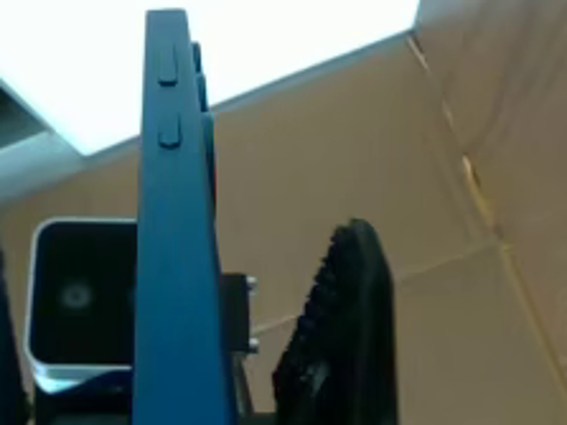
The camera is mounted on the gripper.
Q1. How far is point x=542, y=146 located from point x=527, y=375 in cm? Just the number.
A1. 26.0

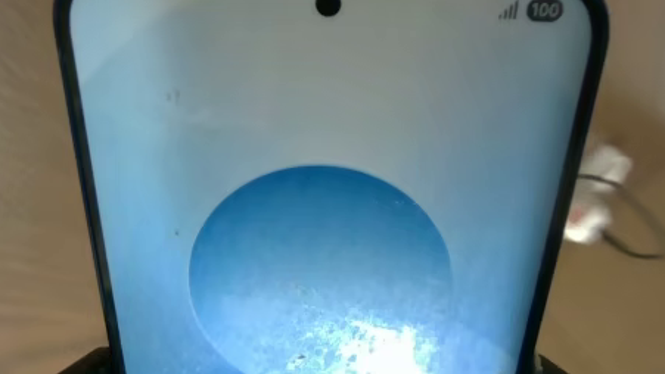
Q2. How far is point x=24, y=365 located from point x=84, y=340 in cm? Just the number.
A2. 2.8

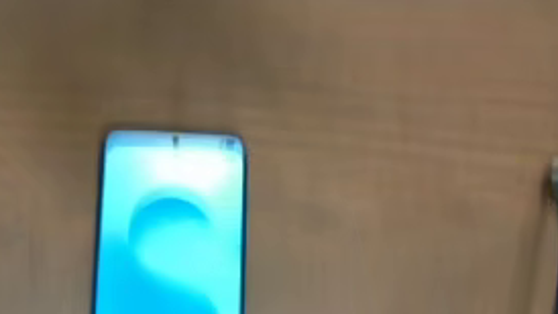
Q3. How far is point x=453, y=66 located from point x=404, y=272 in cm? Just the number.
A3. 12.5

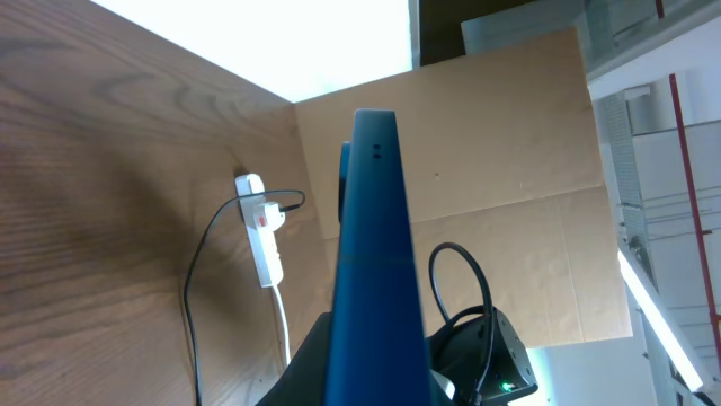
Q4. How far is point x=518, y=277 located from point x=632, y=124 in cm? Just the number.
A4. 248.5

